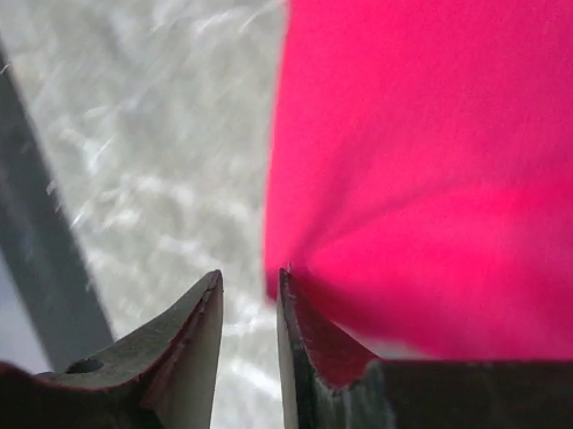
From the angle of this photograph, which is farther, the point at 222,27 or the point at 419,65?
the point at 222,27

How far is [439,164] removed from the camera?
0.395 ft

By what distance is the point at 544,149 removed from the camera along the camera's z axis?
0.355 feet

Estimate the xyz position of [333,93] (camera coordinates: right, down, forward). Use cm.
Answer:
(1.3, -3.5, 13.5)

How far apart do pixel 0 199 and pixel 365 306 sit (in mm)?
288

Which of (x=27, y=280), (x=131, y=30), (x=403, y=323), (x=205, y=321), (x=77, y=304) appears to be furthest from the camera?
(x=27, y=280)

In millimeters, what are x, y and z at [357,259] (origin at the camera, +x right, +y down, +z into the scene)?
(21, 14, 139)

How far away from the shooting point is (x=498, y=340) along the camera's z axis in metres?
0.122

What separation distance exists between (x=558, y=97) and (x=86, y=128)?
8.19 inches

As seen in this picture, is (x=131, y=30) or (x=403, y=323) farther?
(x=131, y=30)

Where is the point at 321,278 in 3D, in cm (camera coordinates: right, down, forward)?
(1.1, 2.0, 14.7)

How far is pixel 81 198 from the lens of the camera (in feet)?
0.843

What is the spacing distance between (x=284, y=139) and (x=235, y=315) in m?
0.090

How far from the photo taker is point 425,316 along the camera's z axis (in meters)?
0.131

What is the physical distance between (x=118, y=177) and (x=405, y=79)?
0.157m

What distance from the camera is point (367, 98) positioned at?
0.129 m

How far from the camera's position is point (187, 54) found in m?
0.176

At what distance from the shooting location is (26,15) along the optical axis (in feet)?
0.774

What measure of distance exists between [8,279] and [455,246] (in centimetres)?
35.6

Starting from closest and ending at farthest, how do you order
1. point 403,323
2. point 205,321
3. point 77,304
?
point 205,321, point 403,323, point 77,304

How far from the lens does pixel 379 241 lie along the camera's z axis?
5.27 inches

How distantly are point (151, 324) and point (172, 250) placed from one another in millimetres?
124

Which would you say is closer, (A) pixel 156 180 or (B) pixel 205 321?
(B) pixel 205 321
